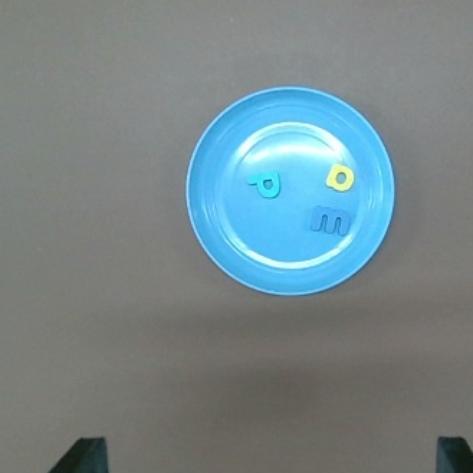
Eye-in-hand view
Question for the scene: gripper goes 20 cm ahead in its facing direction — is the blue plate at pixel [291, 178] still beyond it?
yes
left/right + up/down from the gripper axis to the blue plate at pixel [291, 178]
left 0.8 cm, up 8.7 cm
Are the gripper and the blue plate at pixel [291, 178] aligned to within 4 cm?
no
